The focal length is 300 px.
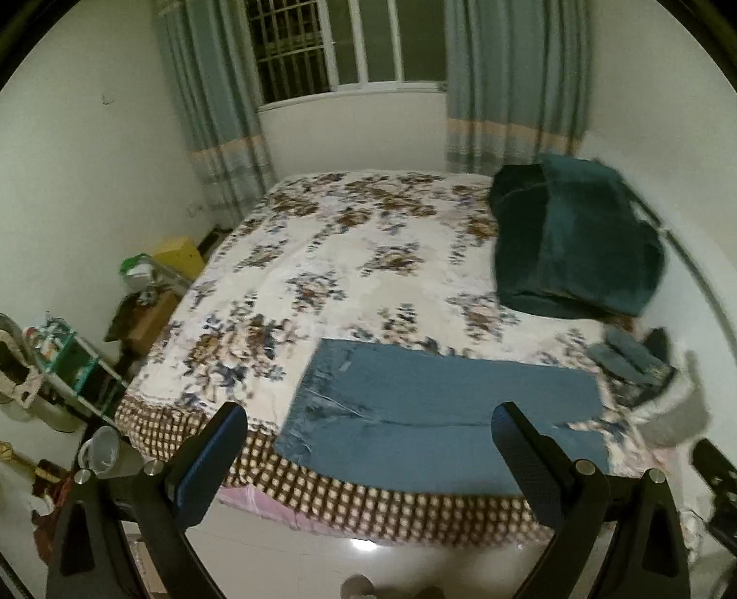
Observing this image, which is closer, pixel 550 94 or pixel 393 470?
pixel 393 470

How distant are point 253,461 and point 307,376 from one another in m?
0.281

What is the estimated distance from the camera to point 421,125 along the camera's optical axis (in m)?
1.633

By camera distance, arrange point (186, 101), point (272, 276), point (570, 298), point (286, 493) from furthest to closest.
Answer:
point (186, 101), point (272, 276), point (570, 298), point (286, 493)

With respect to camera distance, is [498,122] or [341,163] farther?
[341,163]

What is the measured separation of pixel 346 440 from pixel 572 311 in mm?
790

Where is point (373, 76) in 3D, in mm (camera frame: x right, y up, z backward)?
(33, 1493, -1588)

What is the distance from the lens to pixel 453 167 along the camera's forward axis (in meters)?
1.716

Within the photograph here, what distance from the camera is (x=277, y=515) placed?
0.550 m

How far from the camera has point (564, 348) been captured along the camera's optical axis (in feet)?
2.500

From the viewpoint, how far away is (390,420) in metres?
0.683

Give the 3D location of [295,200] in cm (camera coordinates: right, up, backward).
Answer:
(-40.0, 55.3, -156.9)

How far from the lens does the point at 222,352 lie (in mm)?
897

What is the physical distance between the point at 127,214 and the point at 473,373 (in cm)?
222.9

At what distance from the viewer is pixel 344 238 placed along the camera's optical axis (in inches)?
49.06

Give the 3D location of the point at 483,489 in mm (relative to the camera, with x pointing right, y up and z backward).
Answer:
(257, -416, -531)

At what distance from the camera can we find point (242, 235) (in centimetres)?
139.1

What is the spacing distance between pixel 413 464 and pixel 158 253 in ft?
6.933

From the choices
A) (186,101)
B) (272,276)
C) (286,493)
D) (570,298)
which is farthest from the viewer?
(186,101)

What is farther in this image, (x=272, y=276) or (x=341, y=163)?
(x=341, y=163)

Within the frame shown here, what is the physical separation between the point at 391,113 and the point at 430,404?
170.2 centimetres

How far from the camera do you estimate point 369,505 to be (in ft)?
1.785

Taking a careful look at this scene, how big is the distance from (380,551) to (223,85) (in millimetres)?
2686
